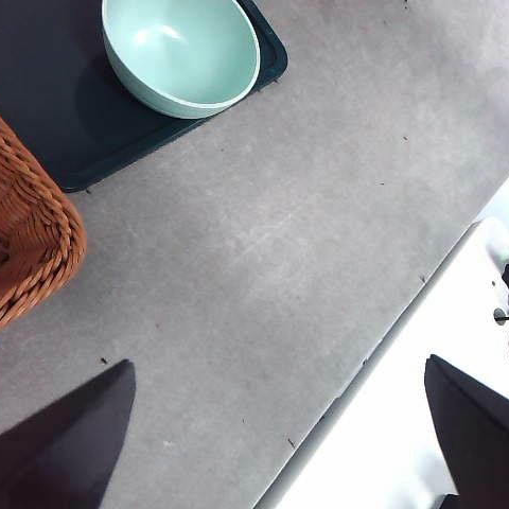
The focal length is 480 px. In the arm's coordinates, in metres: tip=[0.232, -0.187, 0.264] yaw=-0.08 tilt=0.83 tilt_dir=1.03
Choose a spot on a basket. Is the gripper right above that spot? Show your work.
Basket: at (9, 230)
Where the gripper would land: (127, 414)
Error right in the image: about -0.088 m
Error up in the image: about 0.106 m
Image right, in the arm's axes = (cos(yaw), sin(yaw)) = (cos(-0.08), sin(-0.08)) = (0.997, -0.080)
Image up, in the arm's axes = (-sin(yaw), cos(yaw)) = (0.080, 0.997)
Move = error right * image right + error up * image up = -0.088 * (0.997, -0.080) + 0.106 * (0.080, 0.997) = (-0.079, 0.113) m
Target = tip + move = (0.232, -0.187) + (-0.079, 0.113) = (0.153, -0.074) m
Length of the move = sqrt((-0.079)^2 + 0.113^2) = 0.138 m
Lined up (within 0.02 m)? 0.138 >= 0.02, so no
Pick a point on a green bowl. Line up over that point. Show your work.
Green bowl: at (185, 55)
Where the gripper would land: (127, 414)
Error right in the image: about 0.014 m
Error up in the image: about 0.293 m
Image right, in the arm's axes = (cos(yaw), sin(yaw)) = (cos(-0.08), sin(-0.08)) = (0.997, -0.080)
Image up, in the arm's axes = (-sin(yaw), cos(yaw)) = (0.080, 0.997)
Move = error right * image right + error up * image up = 0.014 * (0.997, -0.080) + 0.293 * (0.080, 0.997) = (0.037, 0.291) m
Target = tip + move = (0.232, -0.187) + (0.037, 0.291) = (0.269, 0.104) m
Length of the move = sqrt(0.037^2 + 0.291^2) = 0.293 m
Lined up to begin with (within 0.02 m)? 0.293 >= 0.02, so no
